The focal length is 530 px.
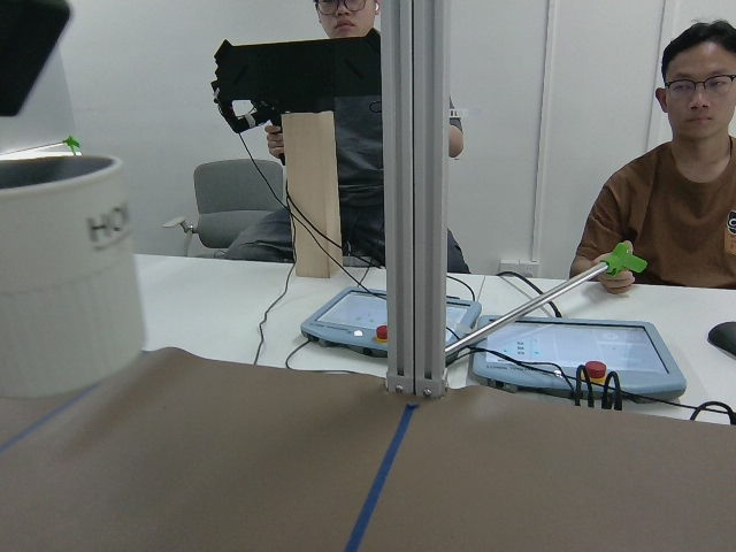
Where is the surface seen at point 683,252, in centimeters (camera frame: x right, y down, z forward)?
(78.0, -5.4, 131.9)

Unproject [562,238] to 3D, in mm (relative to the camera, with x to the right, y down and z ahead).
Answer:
(873, -161, 2402)

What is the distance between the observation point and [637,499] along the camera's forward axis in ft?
1.48

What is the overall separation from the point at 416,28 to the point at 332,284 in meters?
0.84

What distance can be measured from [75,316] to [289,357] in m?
0.73

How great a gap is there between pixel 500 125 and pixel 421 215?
1.93 metres

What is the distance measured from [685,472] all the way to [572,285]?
0.56m

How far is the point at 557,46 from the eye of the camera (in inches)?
84.44

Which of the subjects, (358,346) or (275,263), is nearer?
(358,346)

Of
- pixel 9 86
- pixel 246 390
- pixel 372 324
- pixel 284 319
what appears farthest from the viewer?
pixel 284 319

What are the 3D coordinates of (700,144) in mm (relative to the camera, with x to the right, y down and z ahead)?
(796, -312, 1273)

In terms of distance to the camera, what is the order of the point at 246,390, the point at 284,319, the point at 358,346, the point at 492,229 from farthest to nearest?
the point at 492,229 > the point at 284,319 > the point at 358,346 > the point at 246,390

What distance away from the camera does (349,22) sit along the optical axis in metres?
1.53

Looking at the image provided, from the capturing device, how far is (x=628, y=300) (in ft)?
3.58

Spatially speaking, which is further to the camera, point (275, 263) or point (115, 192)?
point (275, 263)

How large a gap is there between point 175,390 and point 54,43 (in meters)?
0.51

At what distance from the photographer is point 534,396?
0.77 meters

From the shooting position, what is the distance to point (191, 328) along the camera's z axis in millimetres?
1075

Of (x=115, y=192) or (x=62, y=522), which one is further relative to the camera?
(x=62, y=522)

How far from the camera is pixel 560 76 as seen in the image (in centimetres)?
218.0

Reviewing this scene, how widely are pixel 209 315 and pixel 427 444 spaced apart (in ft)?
2.36

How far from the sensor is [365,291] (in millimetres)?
1128

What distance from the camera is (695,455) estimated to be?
0.50 meters
